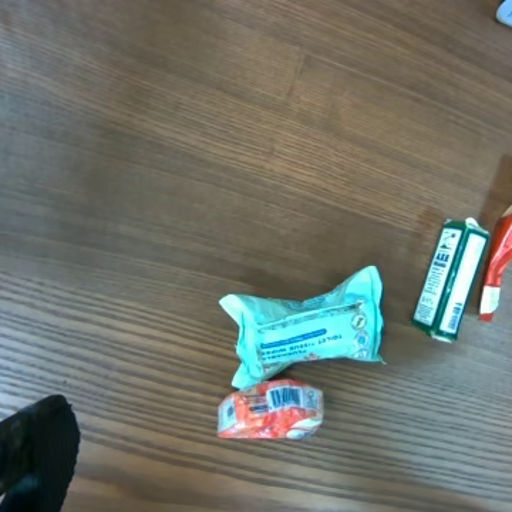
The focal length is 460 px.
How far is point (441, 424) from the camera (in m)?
0.426
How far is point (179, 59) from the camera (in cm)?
32.9
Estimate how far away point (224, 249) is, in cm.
35.3
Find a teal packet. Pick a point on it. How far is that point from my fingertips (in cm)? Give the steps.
Where the fingertips would meet: at (304, 420), depth: about 9.5 cm
Teal packet: at (324, 327), depth: about 33.5 cm
Ahead = object depth - fingertip depth = 33.5 - 9.5 = 24.0 cm
Right of the fingertips: about 1.2 cm
Down from the fingertips: about 1.8 cm
Total distance = sqrt(ahead^2 + right^2 + down^2) = sqrt(24.0^2 + 1.2^2 + 1.8^2) = 24.1 cm
